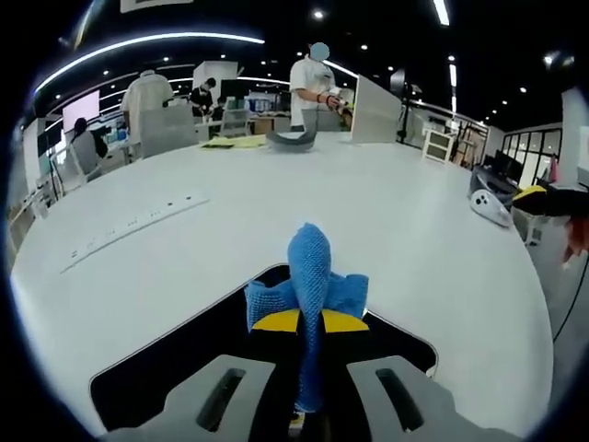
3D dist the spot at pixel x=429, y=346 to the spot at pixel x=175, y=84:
737.7 cm
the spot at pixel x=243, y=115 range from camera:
267.4 cm
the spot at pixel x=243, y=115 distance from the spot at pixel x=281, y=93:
323.8 cm
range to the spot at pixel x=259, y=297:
10.8 cm
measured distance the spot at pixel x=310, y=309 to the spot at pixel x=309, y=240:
4.9 cm
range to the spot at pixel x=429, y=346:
10.3 cm
